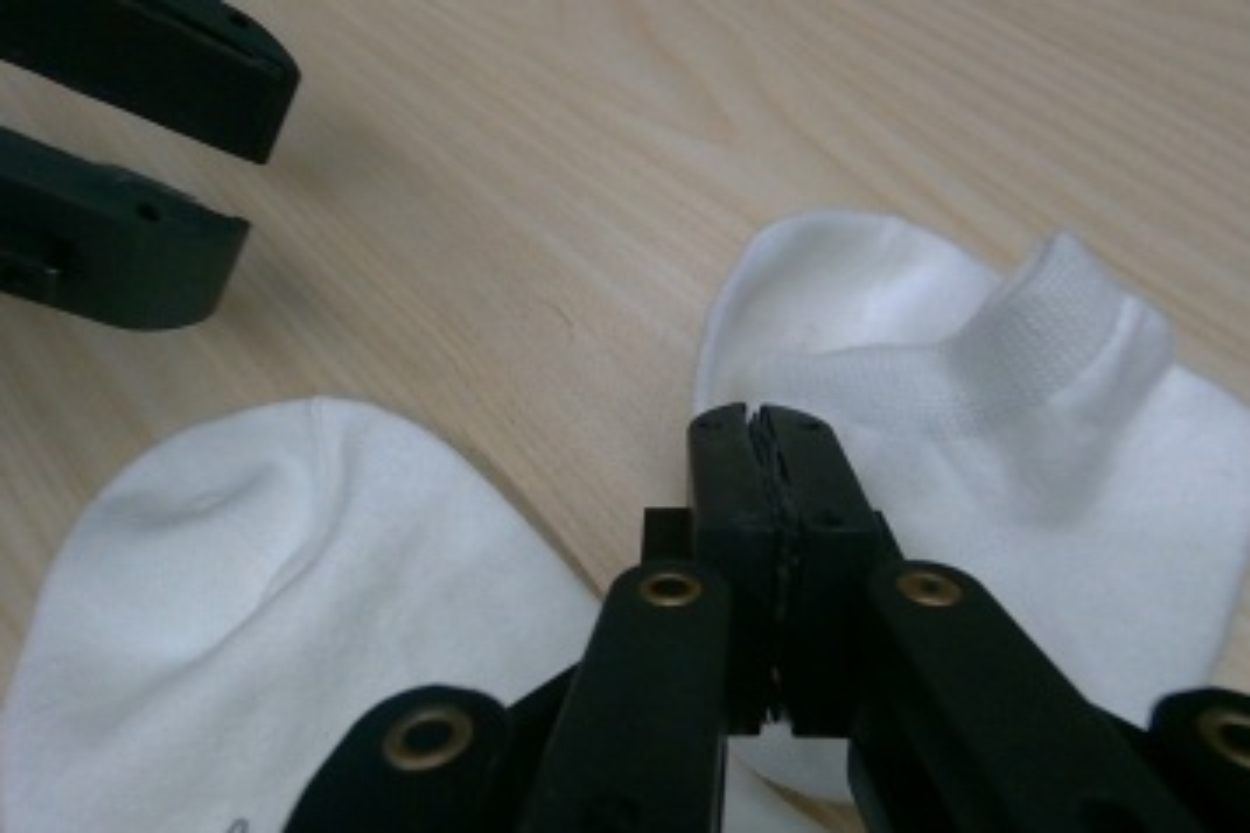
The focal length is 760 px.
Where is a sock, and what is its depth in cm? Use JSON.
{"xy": [1066, 463], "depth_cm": 10.2}
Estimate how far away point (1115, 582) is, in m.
0.099
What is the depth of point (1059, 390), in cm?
11.2
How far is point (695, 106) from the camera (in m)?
0.180
